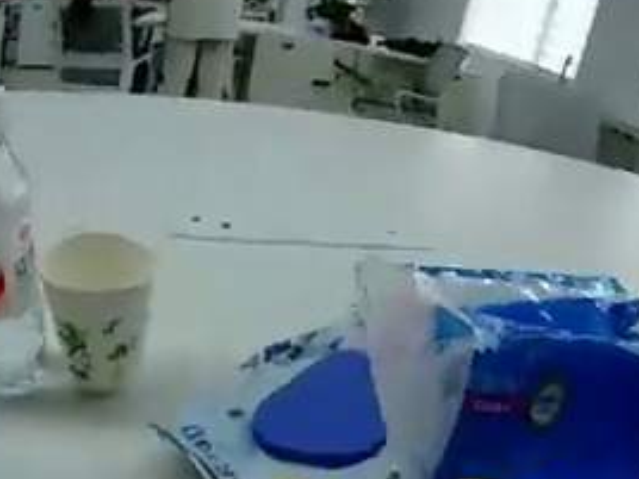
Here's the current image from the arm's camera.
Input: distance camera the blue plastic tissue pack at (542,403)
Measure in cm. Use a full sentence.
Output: From the lens, the blue plastic tissue pack at (542,403) is about 14.2 cm away.
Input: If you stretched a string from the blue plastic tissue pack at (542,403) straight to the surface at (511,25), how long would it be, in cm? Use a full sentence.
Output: A straight line from the blue plastic tissue pack at (542,403) to the surface at (511,25) would be 434.6 cm long.
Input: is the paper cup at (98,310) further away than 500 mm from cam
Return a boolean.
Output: false
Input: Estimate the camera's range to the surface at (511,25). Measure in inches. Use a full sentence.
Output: The depth of the surface at (511,25) is 148.0 in.
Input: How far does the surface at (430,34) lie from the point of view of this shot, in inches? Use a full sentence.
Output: The depth of the surface at (430,34) is 197.3 in.
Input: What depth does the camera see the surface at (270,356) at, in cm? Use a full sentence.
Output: Measured from the camera, the surface at (270,356) is 34.3 cm away.
